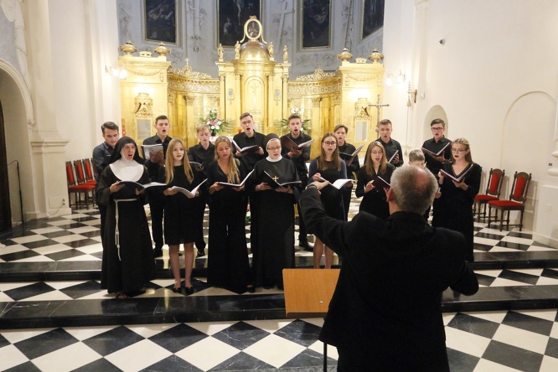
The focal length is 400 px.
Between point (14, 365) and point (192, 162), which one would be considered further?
point (192, 162)

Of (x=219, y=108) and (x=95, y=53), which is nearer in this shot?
(x=95, y=53)

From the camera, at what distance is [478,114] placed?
8516mm

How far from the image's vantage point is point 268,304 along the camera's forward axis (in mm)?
4203

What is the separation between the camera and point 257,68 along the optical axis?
13812mm

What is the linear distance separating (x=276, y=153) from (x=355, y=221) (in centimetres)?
270

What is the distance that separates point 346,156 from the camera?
16.5 feet

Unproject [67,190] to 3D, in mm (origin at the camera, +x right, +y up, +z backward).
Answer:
(-4388, -88, -8352)

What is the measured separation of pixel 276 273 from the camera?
14.8 ft

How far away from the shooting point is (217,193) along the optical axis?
4363 mm

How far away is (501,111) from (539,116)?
930 millimetres

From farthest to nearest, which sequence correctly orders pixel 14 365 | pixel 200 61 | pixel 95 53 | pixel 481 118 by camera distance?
pixel 200 61
pixel 95 53
pixel 481 118
pixel 14 365

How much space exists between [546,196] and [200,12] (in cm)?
1506

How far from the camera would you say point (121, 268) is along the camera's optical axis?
4.27 meters

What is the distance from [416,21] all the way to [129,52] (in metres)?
8.59

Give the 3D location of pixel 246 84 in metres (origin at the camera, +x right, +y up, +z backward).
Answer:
(-1.12, 3.49, -13.91)

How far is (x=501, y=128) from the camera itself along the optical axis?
7.86 metres

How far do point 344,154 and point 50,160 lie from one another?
241 inches

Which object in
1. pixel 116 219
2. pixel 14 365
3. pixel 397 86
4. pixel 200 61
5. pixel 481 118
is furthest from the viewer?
pixel 200 61

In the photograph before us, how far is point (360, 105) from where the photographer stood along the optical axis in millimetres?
13344

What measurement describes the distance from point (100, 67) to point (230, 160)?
849 centimetres

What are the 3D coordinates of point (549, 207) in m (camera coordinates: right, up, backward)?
(4.23, -0.34, -6.29)

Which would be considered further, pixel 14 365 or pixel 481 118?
pixel 481 118
